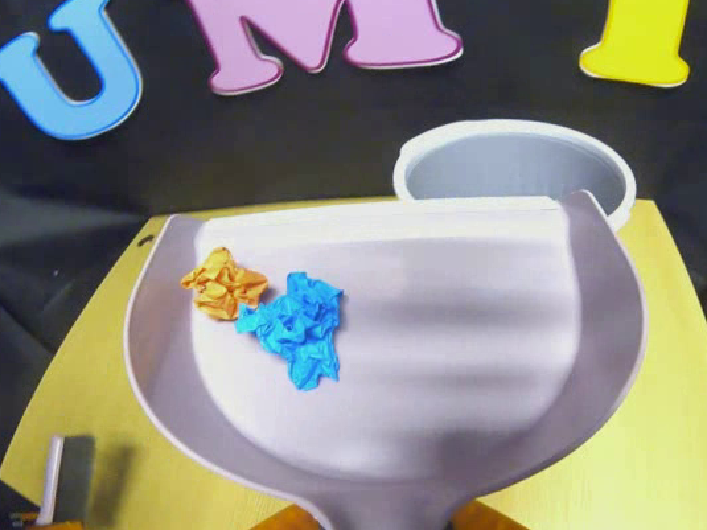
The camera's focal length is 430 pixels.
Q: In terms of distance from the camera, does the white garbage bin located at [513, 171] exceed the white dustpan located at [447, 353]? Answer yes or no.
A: yes
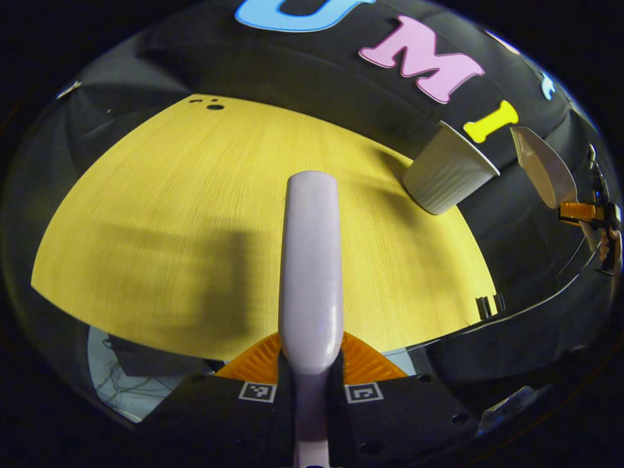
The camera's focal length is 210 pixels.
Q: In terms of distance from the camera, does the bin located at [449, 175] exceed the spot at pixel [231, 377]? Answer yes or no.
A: yes
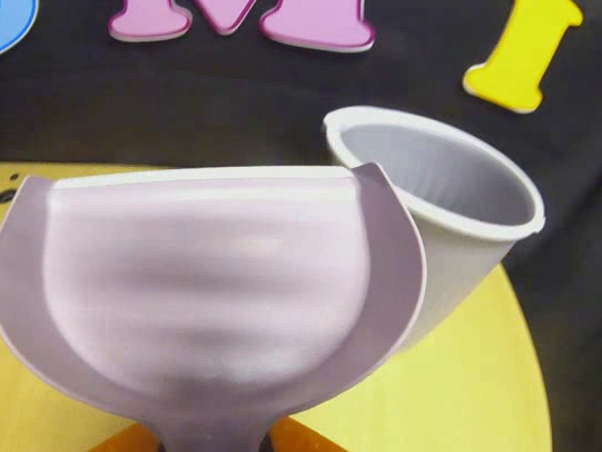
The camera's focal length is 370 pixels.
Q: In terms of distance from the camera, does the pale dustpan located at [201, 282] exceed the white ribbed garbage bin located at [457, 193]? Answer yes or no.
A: no
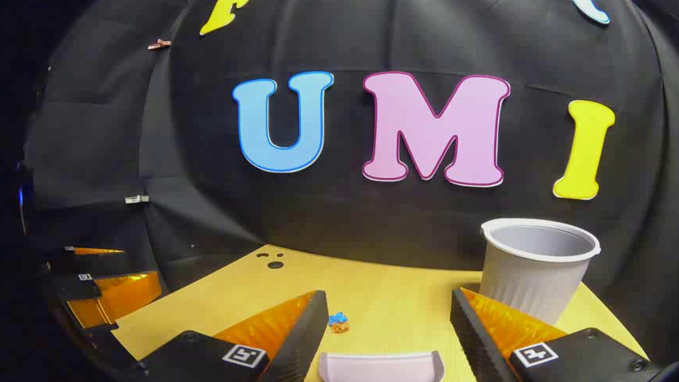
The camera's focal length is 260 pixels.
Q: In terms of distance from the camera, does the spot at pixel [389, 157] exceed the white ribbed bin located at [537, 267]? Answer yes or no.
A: yes
